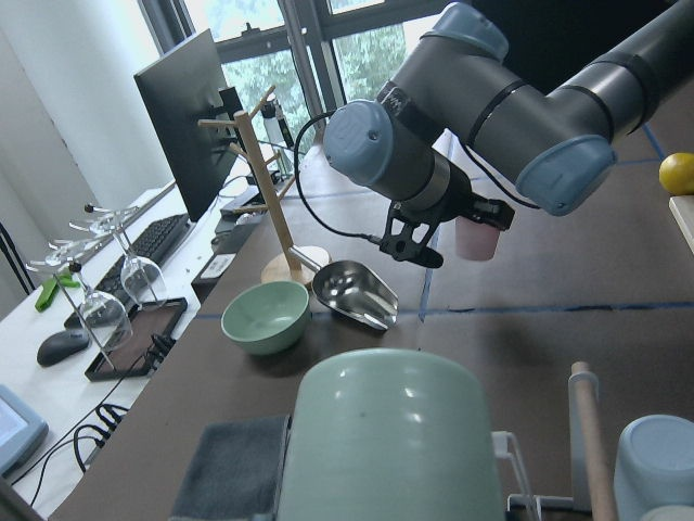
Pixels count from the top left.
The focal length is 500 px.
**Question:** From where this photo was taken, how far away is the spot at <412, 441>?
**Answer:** 4.5 inches

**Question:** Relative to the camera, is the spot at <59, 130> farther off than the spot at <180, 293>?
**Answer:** yes

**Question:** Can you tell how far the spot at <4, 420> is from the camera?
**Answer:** 34.8 inches

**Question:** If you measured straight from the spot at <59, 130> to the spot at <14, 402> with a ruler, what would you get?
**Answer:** 63.7 inches

